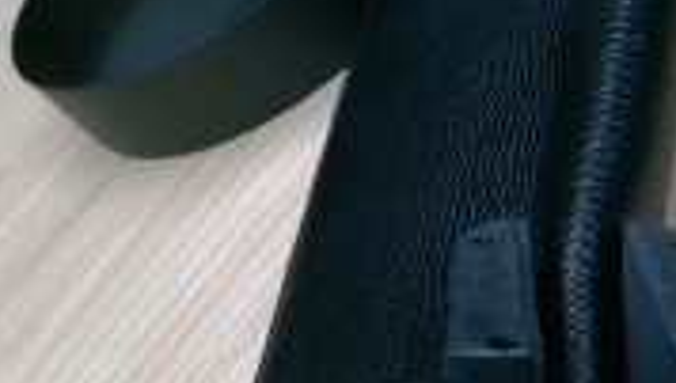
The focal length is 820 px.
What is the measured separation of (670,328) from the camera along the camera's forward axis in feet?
0.24

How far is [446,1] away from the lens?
19.5 centimetres

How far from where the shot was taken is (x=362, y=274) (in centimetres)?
14.8

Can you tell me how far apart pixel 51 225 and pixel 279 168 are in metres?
0.09

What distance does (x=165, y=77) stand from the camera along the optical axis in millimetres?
234

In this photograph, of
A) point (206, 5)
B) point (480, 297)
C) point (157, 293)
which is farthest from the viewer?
point (206, 5)

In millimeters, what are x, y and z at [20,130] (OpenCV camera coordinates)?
(-114, -22, 331)

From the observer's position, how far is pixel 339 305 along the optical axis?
146mm

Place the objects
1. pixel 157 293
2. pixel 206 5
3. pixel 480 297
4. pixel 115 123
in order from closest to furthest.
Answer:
1. pixel 480 297
2. pixel 157 293
3. pixel 115 123
4. pixel 206 5

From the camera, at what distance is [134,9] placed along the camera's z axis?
341mm

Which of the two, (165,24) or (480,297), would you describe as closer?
(480,297)

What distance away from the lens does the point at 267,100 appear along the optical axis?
0.788ft

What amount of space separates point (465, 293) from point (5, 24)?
375mm

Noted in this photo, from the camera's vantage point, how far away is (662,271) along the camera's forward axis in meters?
0.08

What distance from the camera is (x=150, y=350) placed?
0.21m

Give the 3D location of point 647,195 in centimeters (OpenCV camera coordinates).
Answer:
(4.4, 0.0, 11.2)

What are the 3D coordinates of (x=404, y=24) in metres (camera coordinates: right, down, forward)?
(0.017, -0.040, 0.202)

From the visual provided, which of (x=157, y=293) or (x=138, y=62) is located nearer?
(x=157, y=293)

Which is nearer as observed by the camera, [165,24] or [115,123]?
[115,123]

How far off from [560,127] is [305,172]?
0.331 feet

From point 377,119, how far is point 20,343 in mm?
126

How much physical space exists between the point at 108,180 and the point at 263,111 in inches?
2.46

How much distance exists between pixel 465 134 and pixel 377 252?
0.03 m
